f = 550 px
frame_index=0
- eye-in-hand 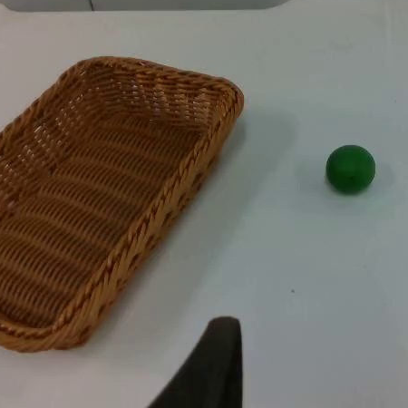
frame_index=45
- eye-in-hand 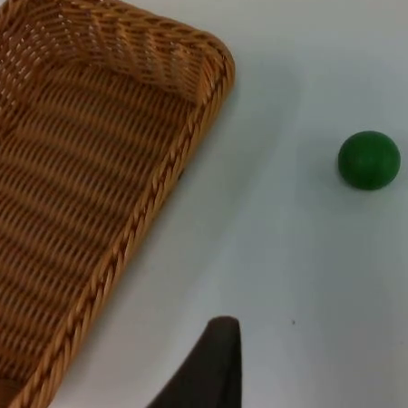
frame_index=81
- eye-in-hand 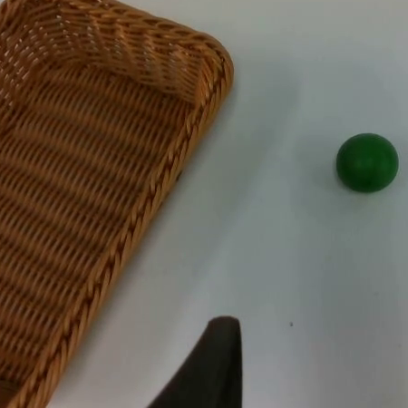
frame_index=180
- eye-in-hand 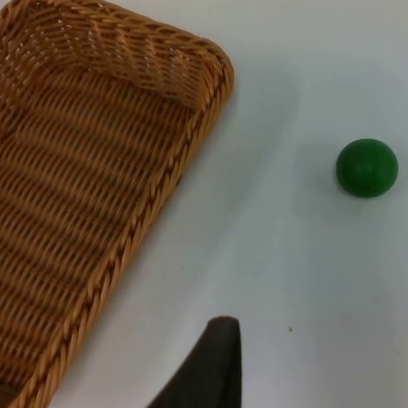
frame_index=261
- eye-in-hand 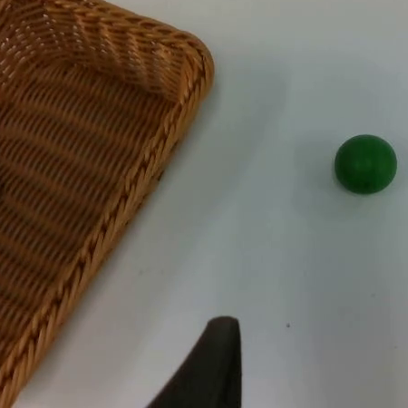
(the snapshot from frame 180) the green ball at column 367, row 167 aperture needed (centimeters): 4.4
